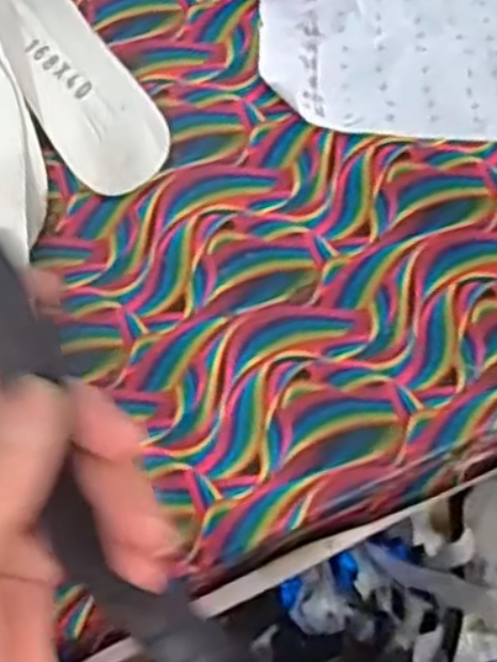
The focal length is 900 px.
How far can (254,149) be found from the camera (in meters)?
0.455

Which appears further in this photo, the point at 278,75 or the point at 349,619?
the point at 349,619

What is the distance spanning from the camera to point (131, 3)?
18.72 inches

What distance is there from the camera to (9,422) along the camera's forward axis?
0.248 m

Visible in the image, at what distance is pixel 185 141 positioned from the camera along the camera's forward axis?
0.452m

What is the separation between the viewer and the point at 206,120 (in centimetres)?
45.7

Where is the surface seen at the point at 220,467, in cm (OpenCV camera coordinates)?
(-1.3, 5.9, 40.8)

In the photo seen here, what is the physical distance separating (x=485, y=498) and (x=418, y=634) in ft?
0.538

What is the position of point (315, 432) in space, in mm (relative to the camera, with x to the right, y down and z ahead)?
(29, 44, 418)

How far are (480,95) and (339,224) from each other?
0.111 m

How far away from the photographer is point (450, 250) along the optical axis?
0.450 metres

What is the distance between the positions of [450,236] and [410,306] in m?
0.044

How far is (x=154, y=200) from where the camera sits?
44.3 centimetres

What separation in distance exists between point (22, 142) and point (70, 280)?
0.070 metres

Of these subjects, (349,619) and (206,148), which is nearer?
(206,148)

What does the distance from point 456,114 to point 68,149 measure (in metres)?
0.204

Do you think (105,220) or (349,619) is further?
(349,619)

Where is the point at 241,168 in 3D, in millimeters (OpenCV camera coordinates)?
(-4, -84, 453)

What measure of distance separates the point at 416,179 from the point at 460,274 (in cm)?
5.3

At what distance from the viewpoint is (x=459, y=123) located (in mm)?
470

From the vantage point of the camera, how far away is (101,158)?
439 millimetres
